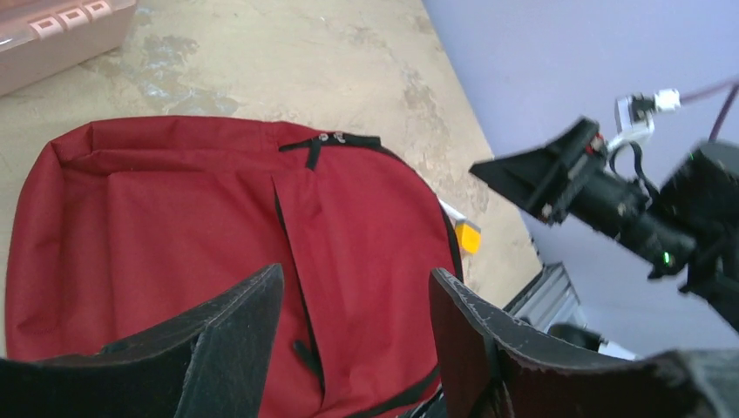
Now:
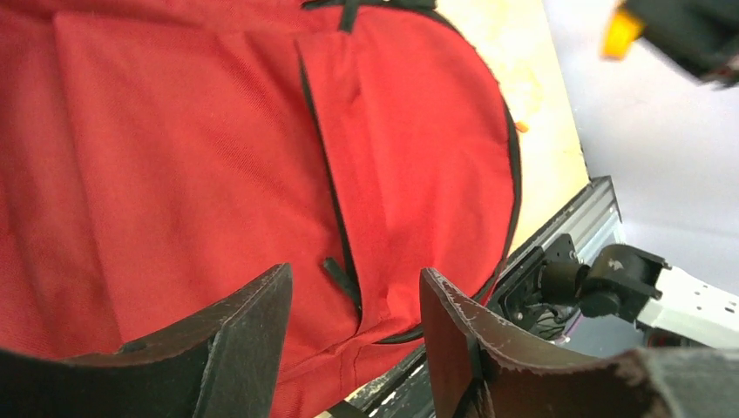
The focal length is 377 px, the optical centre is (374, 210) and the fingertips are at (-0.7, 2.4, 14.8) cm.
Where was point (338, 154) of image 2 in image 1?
[303, 257]
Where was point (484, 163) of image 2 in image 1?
[430, 257]
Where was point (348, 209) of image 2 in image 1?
[311, 301]
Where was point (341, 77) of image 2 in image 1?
[305, 200]
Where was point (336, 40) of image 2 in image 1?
[302, 174]
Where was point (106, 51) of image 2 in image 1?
[138, 194]
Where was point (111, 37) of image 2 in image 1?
[142, 184]
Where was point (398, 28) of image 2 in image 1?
[352, 160]
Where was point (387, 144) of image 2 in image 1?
[345, 248]
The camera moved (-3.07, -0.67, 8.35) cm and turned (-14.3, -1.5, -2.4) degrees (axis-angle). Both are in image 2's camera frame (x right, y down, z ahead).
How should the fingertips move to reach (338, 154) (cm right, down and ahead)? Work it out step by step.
Match in image 1: (303, 257)
Lens distortion: small
Without the rotation = (303, 257) rotated by (14.3, 1.5, 2.4) degrees = (313, 160)
Parallax in x = 313 - 338 = -25 px
Pixels from centre = 313 - 374 = -61 px
Depth = (focal length * move right - pixels from centre * move ahead) / parallax = (377 * (-3.07) - (-61) * 8.35) / (-25) = (-1157.39 - (-509.35)) / (-25) = -648.04 / (-25) = 25.9 cm
Right of the camera = (x - centre x) * depth / focal length = (338 - 374) * 25.9 / 377 = -2.5 cm
Down from the camera = (y - centre y) * depth / focal length = (154 - 210) * 25.9 / 377 = -3.8 cm
Offset = (right, down, depth) - fingertips = (-2.5, -3.8, 25.9) - (-0.7, 2.4, 14.8) = (-1.8, -6.2, 11.1) cm
Between the fingers? no
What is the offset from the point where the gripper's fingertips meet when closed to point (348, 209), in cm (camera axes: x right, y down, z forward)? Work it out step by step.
Match in image 1: (311, 301)
Lens distortion: small
Without the rotation = (311, 301) rotated by (14.3, 1.5, 2.4) degrees = (321, 203)
Parallax in x = 321 - 348 = -27 px
Pixels from centre = 321 - 374 = -53 px
Depth = (focal length * move right - pixels from centre * move ahead) / parallax = (377 * (-3.07) - (-53) * 8.35) / (-27) = (-1157.39 - (-442.55)) / (-27) = -714.84 / (-27) = 26.5 cm
Right of the camera = (x - centre x) * depth / focal length = (348 - 374) * 26.5 / 377 = -1.8 cm
Down from the camera = (y - centre y) * depth / focal length = (209 - 210) * 26.5 / 377 = -0.1 cm
Offset = (right, down, depth) - fingertips = (-1.8, -0.1, 26.5) - (-0.7, 2.4, 14.8) = (-1.1, -2.5, 11.7) cm
Between the fingers? no
